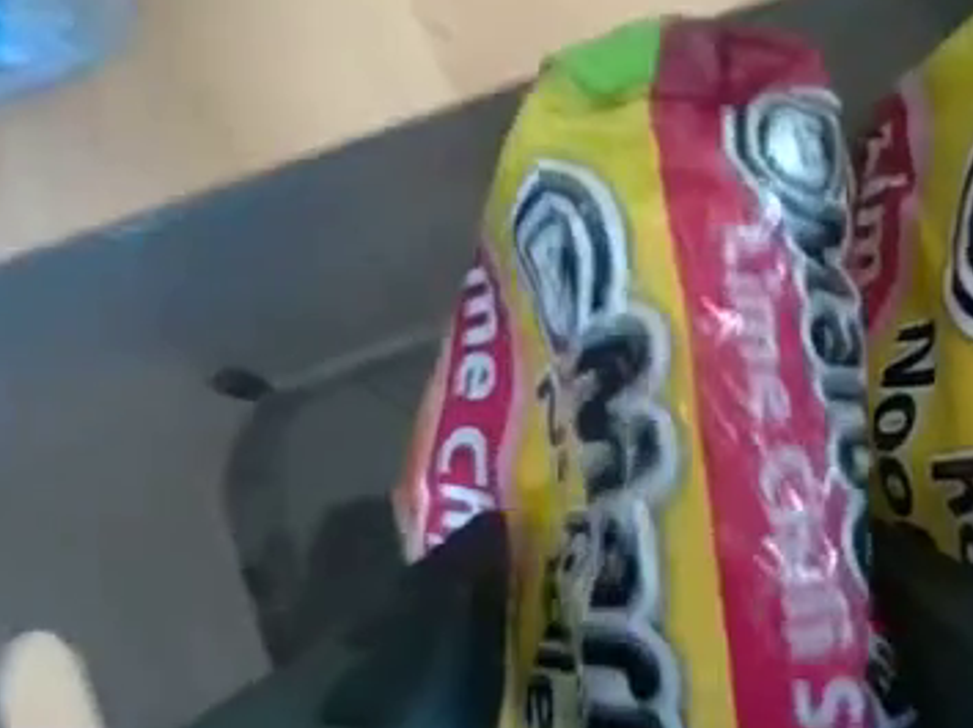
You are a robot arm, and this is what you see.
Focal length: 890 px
Determine how far the end effector tips are from the yellow-green-red Maruchan packet at pixel x=644, y=416. Tell me briefly.
Answer:
Distance is 38 mm.
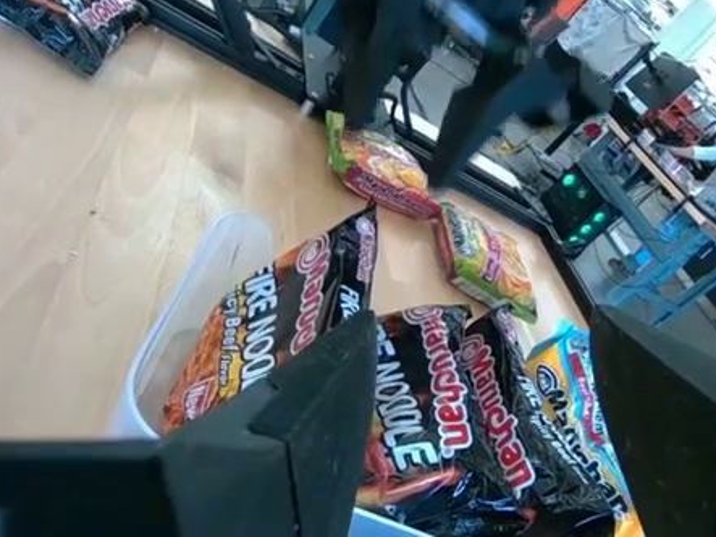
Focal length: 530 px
Determine how far the end effector tips are from the packet at pixel x=301, y=295. Tell me briefly.
Answer:
Distance is 147 mm.
